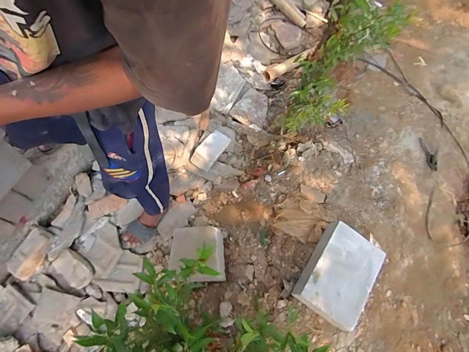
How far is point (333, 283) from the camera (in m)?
0.942
